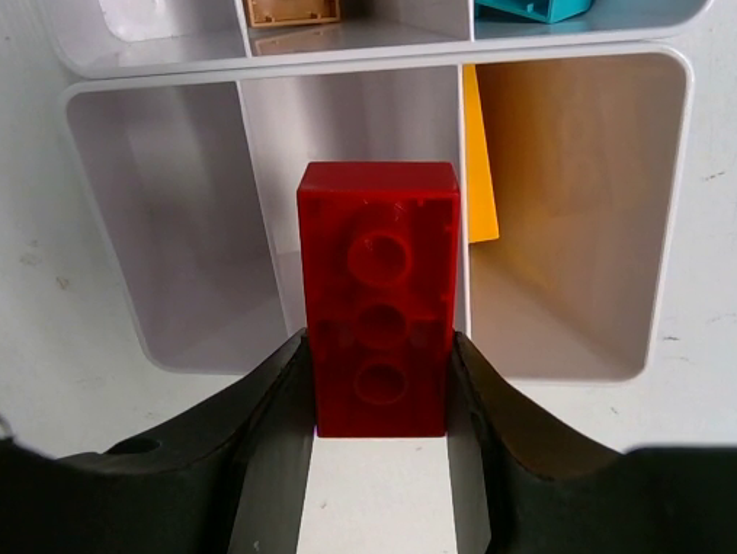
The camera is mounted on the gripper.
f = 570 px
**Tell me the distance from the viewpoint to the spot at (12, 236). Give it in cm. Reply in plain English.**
Measured from the camera, the spot at (12, 236) is 23.7cm away.

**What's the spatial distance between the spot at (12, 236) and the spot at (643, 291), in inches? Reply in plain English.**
The distance from the spot at (12, 236) to the spot at (643, 291) is 9.3in.

